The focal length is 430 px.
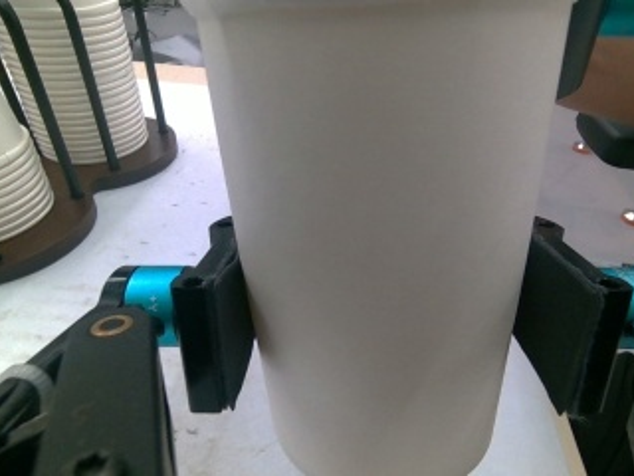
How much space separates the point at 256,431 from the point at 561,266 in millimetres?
145

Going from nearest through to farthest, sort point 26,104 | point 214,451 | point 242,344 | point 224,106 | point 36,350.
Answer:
point 224,106 → point 242,344 → point 214,451 → point 36,350 → point 26,104

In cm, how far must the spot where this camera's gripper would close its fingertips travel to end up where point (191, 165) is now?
26.8

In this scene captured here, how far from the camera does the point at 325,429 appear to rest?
8.5 cm

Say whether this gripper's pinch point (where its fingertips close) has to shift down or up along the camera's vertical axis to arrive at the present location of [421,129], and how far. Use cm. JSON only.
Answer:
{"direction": "up", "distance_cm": 2.1}

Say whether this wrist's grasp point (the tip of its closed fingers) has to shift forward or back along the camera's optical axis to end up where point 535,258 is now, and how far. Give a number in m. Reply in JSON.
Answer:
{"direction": "back", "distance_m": 0.029}

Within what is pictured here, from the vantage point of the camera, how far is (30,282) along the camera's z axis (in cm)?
24.1

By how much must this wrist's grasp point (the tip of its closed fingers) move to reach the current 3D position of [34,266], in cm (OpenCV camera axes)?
(-17.2, 0.9, 13.3)

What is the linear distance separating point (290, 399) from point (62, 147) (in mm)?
245

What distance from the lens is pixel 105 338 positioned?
2.59 inches

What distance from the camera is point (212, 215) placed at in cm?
29.5

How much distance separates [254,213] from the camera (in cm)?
7.1

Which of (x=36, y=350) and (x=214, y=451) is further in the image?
(x=36, y=350)

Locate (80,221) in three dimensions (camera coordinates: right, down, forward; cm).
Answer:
(-14.3, -1.0, 26.9)

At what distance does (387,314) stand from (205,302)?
31mm

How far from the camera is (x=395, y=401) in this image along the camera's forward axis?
77 mm

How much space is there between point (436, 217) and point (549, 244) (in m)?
0.036

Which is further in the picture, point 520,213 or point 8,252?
point 8,252

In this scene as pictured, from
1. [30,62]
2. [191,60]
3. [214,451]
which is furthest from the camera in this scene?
[191,60]

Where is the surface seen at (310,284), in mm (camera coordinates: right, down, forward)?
(-1, 8, 70)

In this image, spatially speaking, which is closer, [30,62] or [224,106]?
[224,106]

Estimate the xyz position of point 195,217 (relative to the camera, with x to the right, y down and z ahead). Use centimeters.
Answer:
(-8.1, -1.4, 29.3)

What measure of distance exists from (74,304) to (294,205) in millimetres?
210

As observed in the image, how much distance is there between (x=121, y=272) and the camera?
0.088 m

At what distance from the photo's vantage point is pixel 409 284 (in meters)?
0.066

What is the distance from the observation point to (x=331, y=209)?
2.45 inches
